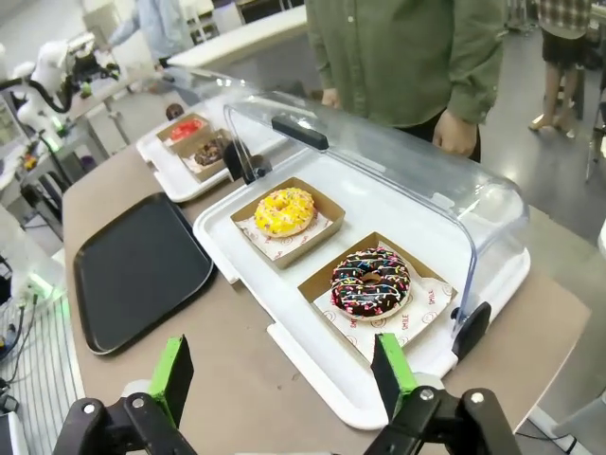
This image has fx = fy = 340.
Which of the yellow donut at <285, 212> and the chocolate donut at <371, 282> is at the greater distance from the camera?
The yellow donut lies farther out.
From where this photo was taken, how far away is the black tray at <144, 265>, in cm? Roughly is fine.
Somewhere near 56 cm.
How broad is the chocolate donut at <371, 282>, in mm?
Close to 89 mm.
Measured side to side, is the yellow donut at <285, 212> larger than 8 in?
No
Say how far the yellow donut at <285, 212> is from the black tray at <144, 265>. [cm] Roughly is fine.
28 cm or so.
